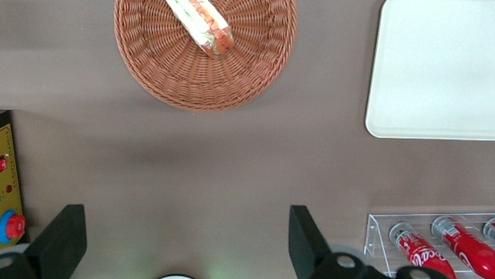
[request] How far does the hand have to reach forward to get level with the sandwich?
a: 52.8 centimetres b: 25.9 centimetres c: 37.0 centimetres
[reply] c
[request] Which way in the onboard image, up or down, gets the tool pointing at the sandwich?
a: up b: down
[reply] a
